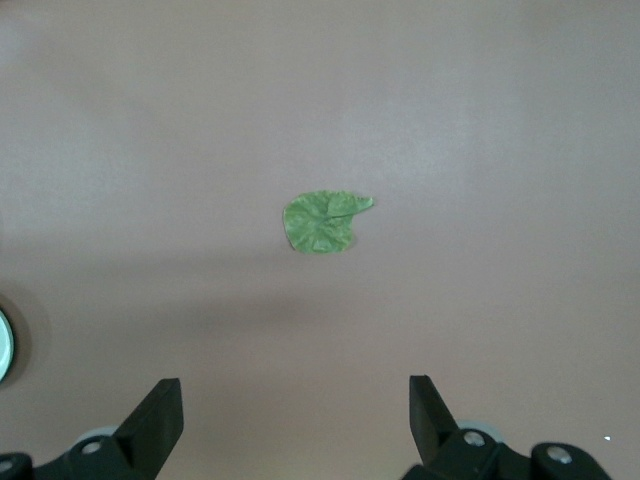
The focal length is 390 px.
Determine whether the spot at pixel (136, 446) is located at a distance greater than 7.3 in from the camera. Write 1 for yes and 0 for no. 0
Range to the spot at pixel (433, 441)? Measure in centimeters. Looks like 11.6 cm.
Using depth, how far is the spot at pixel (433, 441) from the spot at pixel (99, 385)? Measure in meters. They're about 0.728 m apart.
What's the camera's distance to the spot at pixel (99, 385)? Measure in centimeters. That's 67.4 cm.
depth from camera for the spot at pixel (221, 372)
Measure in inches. The camera is 26.0 in from the spot at pixel (221, 372).
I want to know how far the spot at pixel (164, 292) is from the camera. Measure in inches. I'd say 25.5 in.
